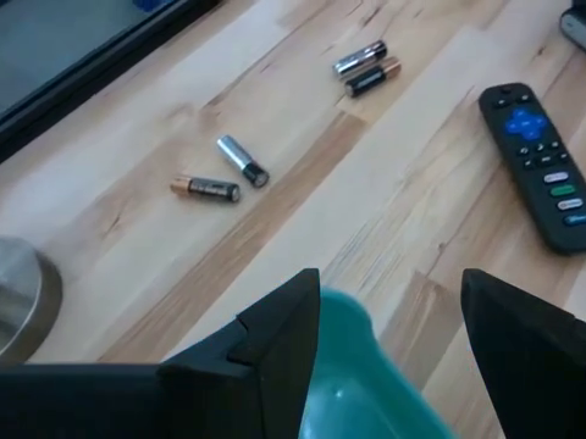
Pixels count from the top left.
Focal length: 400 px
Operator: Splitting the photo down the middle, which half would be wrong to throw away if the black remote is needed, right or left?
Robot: Right.
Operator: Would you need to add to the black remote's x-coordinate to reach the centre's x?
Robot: No.
